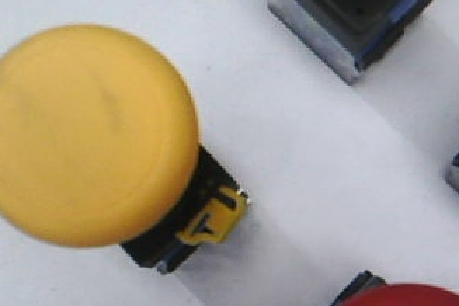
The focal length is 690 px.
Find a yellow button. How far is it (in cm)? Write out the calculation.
Position in the image: (83, 122)
Edge pixels: (84, 25), (84, 246)
Apparent size = 246 - 25 = 221 px
Actual size ≈ 3.7 cm
Depth = focal length × actual size / apparent size = 690 × 3.7 / 221 = 11.6 cm
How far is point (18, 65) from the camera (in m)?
0.116
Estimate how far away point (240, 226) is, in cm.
18.8
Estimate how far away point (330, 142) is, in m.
0.190
